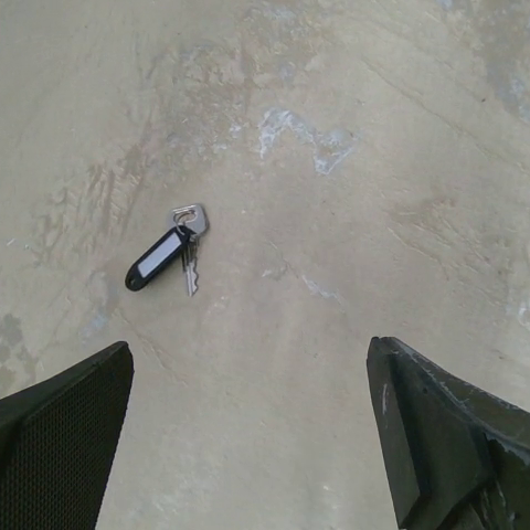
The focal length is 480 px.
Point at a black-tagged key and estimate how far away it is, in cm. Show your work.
Location: (166, 248)
Edge pixels: (126, 287), (189, 229)
Apparent size = √((189 − 126)² + (287 − 229)²) = 86 px
Actual size ≈ 4.9 cm
Depth = focal length × actual size / apparent size = 480 × 4.9 / 86 = 27.3 cm
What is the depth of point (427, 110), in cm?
26.7
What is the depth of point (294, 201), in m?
0.27
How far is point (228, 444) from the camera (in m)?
0.25
